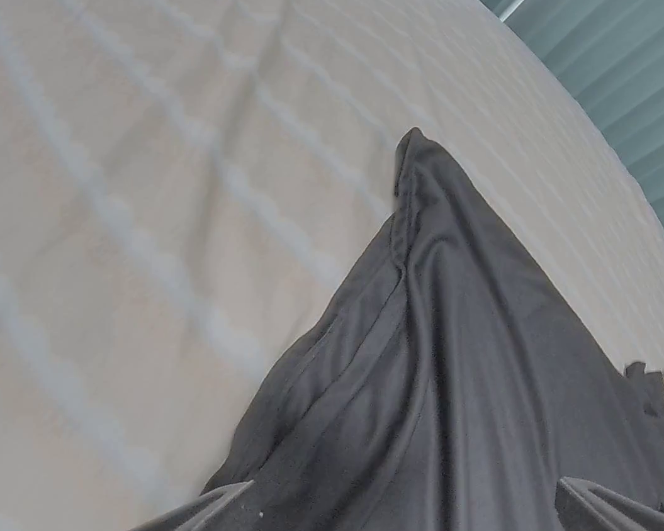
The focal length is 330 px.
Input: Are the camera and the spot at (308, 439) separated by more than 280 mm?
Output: nope
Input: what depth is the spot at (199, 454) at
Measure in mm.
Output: 138 mm or so.
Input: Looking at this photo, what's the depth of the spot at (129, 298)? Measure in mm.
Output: The depth is 160 mm.
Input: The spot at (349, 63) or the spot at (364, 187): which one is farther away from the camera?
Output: The more distant is the spot at (349, 63).
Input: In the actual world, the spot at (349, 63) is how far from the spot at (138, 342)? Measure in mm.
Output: Straight line: 330 mm.
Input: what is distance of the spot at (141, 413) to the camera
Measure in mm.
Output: 138 mm or so.
